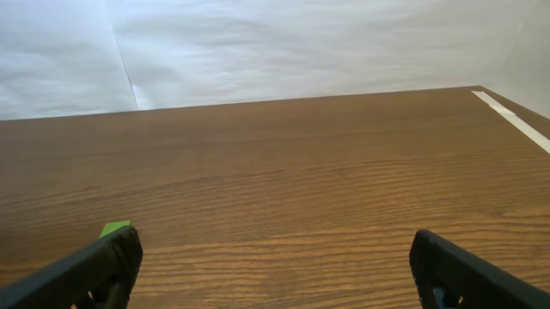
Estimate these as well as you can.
Tell me how far into the scene the point at 356,58 sits, measured from the camera. Give it in centimeters.
59.6
Say the depth of the white strip at 516,120. Give it in centimeters.
51.2
Looking at this photo, what's the depth of the point at 424,142? Give it in centimeters.
46.5
Estimate the distance from the camera to the point at 33,191. Give it in centimeters.
39.5
Which one is farther, camera-wise: the point at 371,232 or the point at 429,110?
point at 429,110
